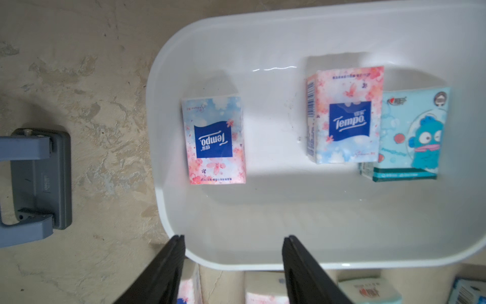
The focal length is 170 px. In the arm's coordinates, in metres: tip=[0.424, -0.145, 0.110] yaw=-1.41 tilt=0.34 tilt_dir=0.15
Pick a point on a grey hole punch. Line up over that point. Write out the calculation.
Grey hole punch: at (36, 150)
Where the gripper would land: (235, 186)
Offset right in the picture ≈ -0.185 m
Offset up in the picture ≈ 0.040 m
Picture right, in the arm's axes = (cos(yaw), sin(yaw)) = (cos(-1.41), sin(-1.41)) = (0.160, -0.987)
Picture up, in the arm's axes = (-sin(yaw), cos(yaw)) = (0.987, 0.160)
Move = offset right × picture right + offset up × picture up = -0.185 × (0.160, -0.987) + 0.040 × (0.987, 0.160) = (0.010, 0.189) m
New position = tip + move = (0.424, -0.145) + (0.010, 0.189) = (0.434, 0.044) m
Distance to move = √(0.010² + 0.189²) = 0.189 m
Lined up before moving (within 0.02 m)? 0.189 ≥ 0.02, so no
